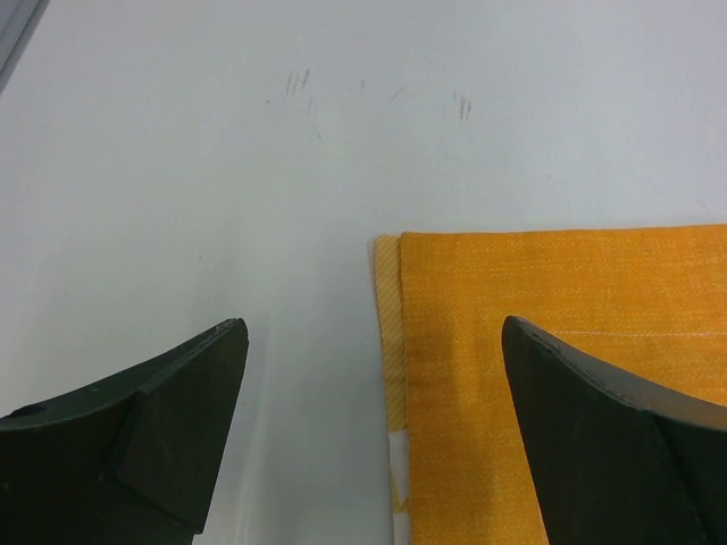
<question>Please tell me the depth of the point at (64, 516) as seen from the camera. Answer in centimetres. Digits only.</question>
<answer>6.7</answer>
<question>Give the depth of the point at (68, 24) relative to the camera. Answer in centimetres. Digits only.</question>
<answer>26.7</answer>
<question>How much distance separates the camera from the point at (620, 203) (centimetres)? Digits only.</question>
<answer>21.3</answer>
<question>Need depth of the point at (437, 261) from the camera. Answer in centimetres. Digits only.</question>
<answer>19.9</answer>
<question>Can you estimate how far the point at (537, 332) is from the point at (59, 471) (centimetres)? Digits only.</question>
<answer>11.4</answer>
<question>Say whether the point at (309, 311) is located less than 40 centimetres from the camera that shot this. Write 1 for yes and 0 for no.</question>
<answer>1</answer>
